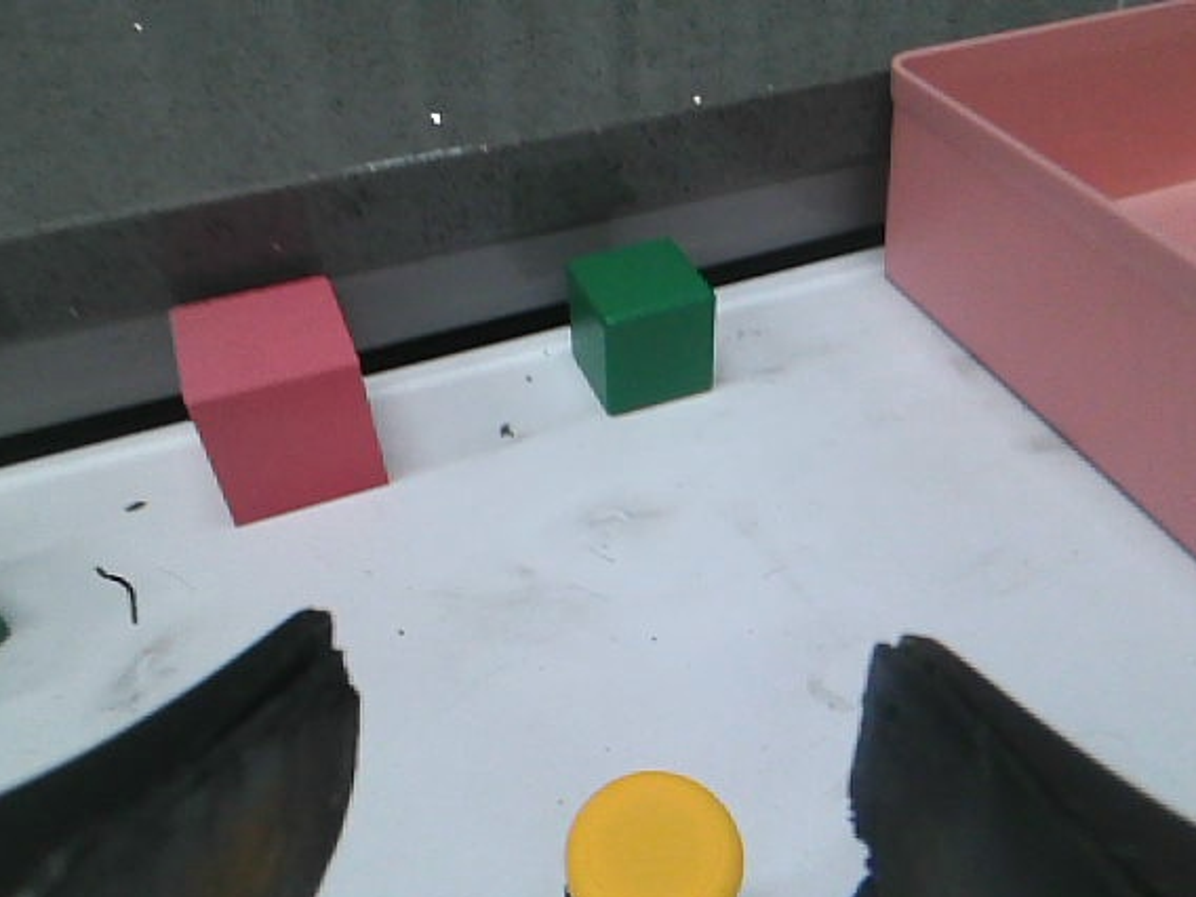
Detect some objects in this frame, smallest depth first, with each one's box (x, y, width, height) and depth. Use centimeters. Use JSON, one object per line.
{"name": "red block", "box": [171, 278, 216, 246], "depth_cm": 36.0}
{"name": "green block", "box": [569, 240, 147, 175], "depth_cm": 40.9}

